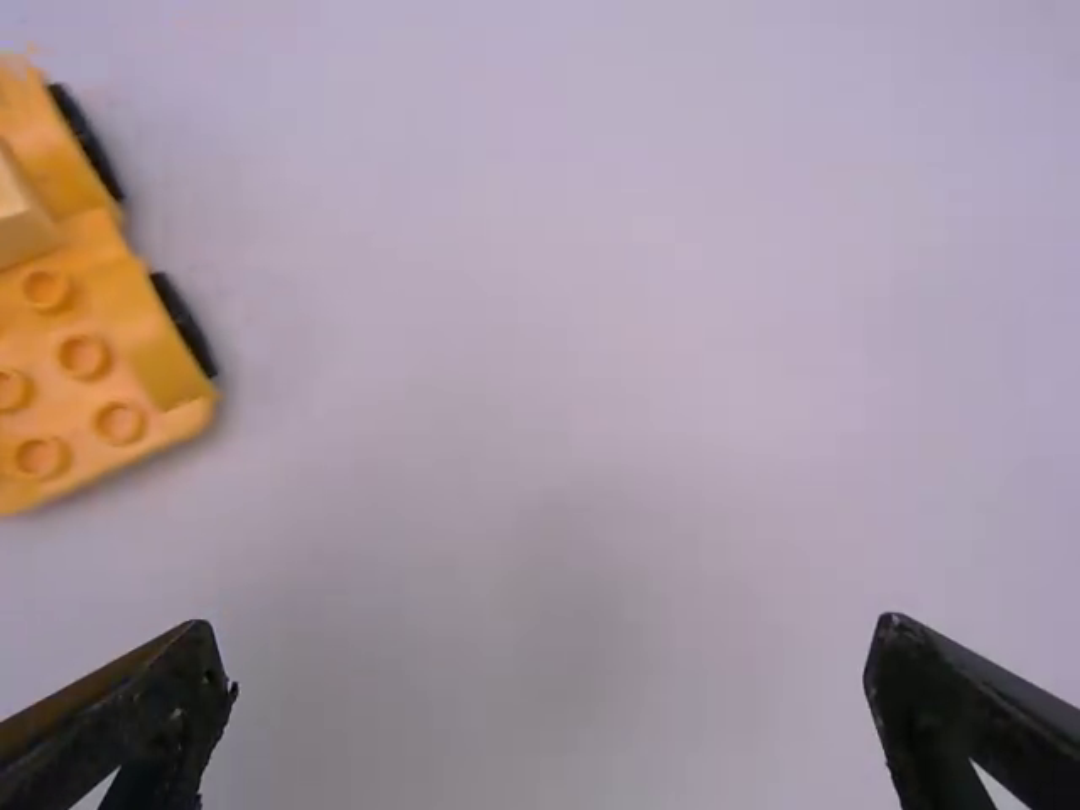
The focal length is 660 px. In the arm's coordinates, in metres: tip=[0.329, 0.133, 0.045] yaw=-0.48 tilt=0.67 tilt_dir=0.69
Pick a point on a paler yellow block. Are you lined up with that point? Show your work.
Paler yellow block: pixel (14, 221)
Going straight down, the gripper lands at: (454, 595)
Gap right in the picture ~ -0.092 m
Gap up in the picture ~ 0.076 m
Picture right, in the arm's axes = (cos(yaw), sin(yaw)) = (cos(-0.48), sin(-0.48)) = (0.887, -0.462)
Picture up, in the arm's axes = (-sin(yaw), cos(yaw)) = (0.462, 0.887)
Move = gap right * picture right + gap up * picture up = -0.092 * (0.887, -0.462) + 0.076 * (0.462, 0.887) = (-0.046, 0.110) m
Target = tip + move = (0.329, 0.133) + (-0.046, 0.110) = (0.283, 0.243) m
Distance to move = sqrt((-0.046)**2 + 0.110**2) = 0.119 m
Lined up (within 0.02 m)? 0.119 >= 0.02, so no
